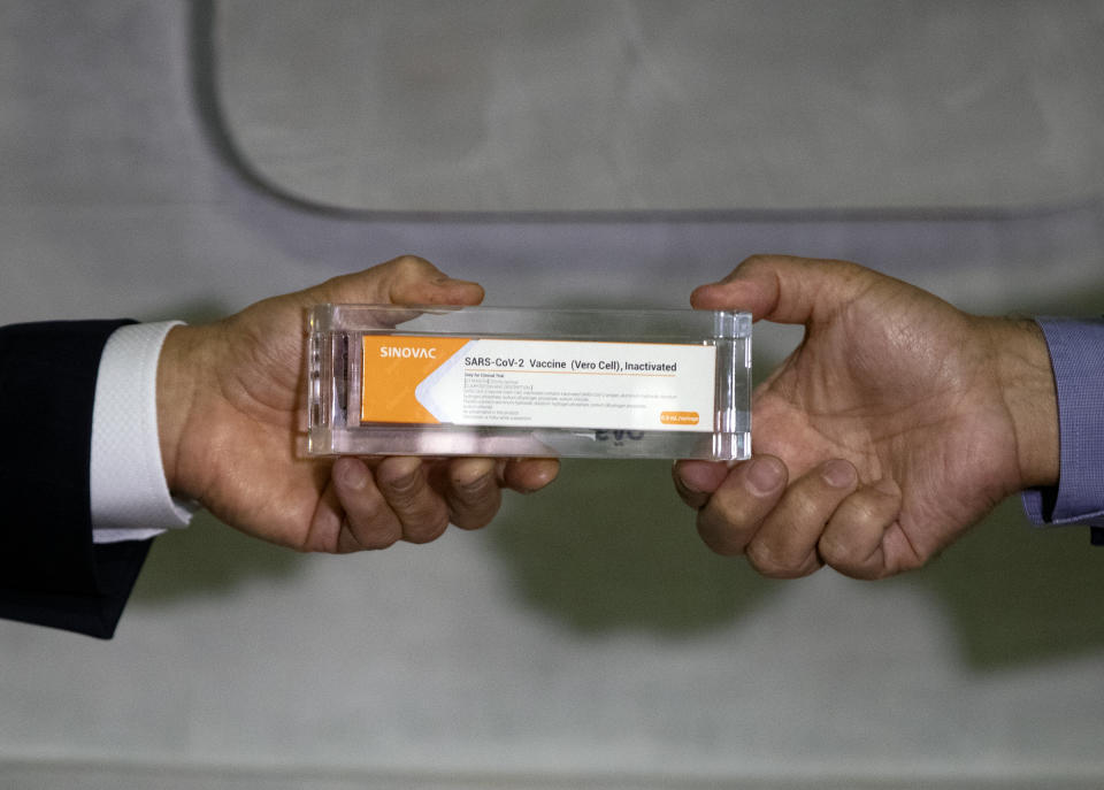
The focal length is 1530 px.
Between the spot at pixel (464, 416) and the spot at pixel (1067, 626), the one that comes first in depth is the spot at pixel (464, 416).
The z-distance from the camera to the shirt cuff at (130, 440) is 61.9 centimeters.
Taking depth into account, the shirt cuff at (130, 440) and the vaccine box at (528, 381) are 17.4 centimeters apart.
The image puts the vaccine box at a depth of 55.8 centimeters.
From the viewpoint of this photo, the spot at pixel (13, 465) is 60.9 centimeters away.
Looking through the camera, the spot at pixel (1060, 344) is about 60.5 centimeters away.
